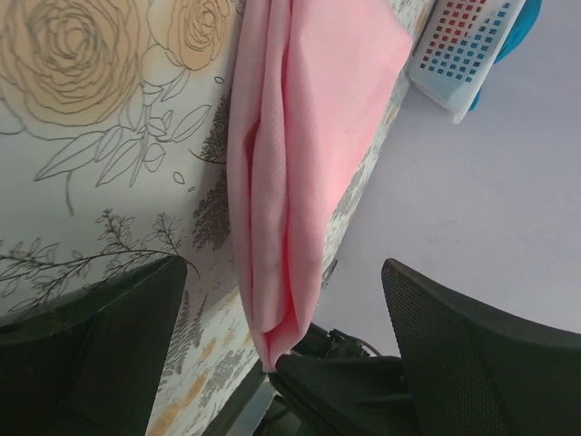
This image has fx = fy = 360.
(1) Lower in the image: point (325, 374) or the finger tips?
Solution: Point (325, 374).
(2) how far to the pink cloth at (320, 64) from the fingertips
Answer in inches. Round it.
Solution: 3 in.
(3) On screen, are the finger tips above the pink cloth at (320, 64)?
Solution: No.
